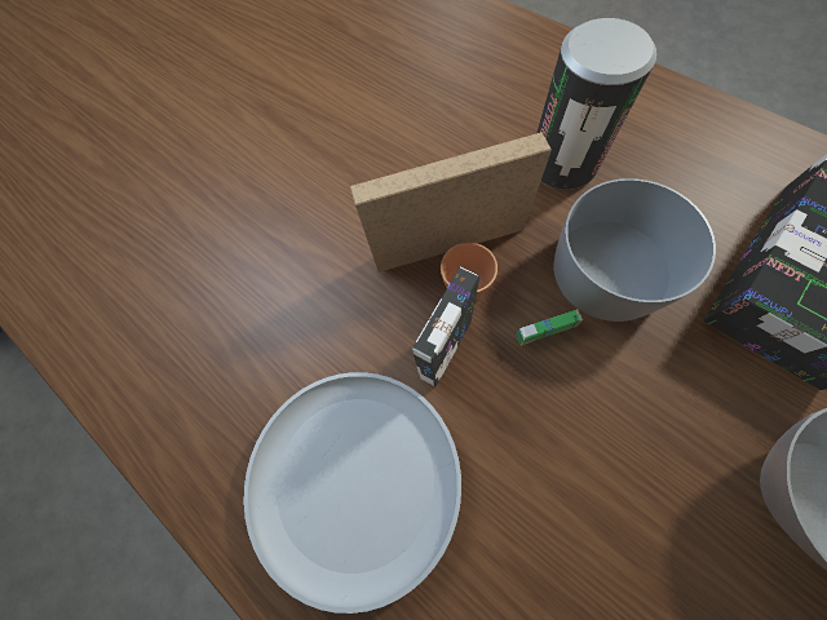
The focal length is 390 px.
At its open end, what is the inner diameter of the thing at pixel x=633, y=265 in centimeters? approx. 10.4 cm
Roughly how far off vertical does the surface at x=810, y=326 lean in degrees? approx. 89°
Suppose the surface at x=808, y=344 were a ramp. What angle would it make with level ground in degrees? approx. 89°
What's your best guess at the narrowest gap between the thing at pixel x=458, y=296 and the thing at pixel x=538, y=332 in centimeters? approx. 3.9 cm
